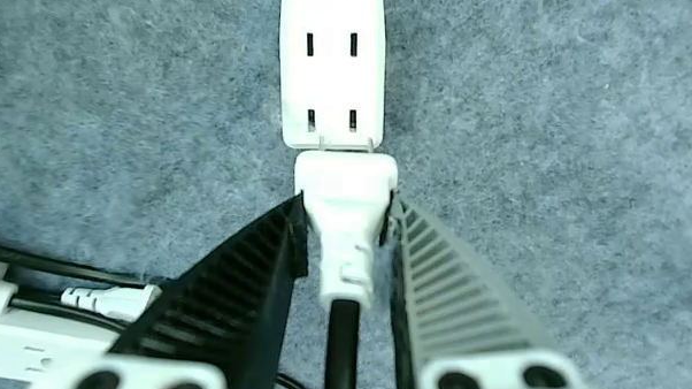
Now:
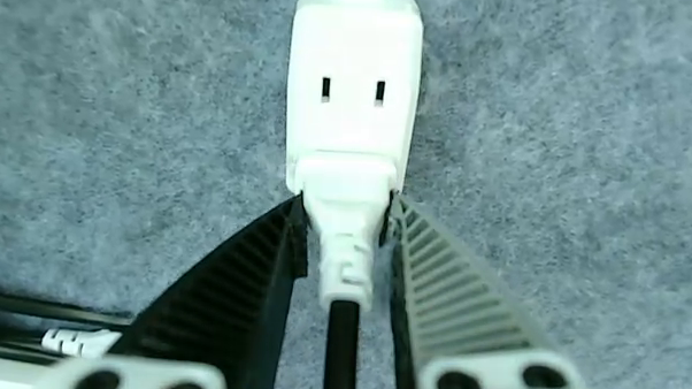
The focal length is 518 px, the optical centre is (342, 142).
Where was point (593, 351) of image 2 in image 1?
[543, 306]
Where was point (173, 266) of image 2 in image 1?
[173, 228]
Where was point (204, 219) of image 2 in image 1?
[199, 184]
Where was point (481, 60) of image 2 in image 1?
[420, 43]
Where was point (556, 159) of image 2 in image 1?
[490, 127]
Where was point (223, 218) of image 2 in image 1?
[216, 183]
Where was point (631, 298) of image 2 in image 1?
[567, 253]
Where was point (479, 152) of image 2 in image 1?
[425, 122]
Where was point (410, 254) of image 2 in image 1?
on the gripper
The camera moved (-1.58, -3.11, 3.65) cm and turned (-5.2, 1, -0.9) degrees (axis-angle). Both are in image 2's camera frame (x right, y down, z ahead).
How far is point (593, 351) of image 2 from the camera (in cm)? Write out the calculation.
Match in image 1: (543, 306)
Lens distortion: small
Without the rotation = (543, 306) rotated by (5.2, -1, 0.9) degrees = (526, 258)
Shift in y = 258 - 351 = -93 px
Pixels from centre = 258 - 142 = 116 px
Depth = (focal length * move down - pixels from centre * move ahead) / shift = (518 * (-3.11) - 116 * 3.65) / (-93) = (-1610.98 - 423.4) / (-93) = -2034.38 / (-93) = 21.9 cm
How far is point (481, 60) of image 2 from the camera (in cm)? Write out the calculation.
Match in image 1: (420, 43)
Lens distortion: small
Without the rotation = (420, 43) rotated by (5.2, -1, 0.9) degrees = (414, -5)
Shift in x = 414 - 481 = -67 px
Pixels from centre = 414 - 342 = 72 px
Depth = (focal length * move right - pixels from centre * move ahead) / shift = (518 * (-1.58) - 72 * 3.65) / (-67) = (-818.44 - 262.8) / (-67) = -1081.24 / (-67) = 16.1 cm
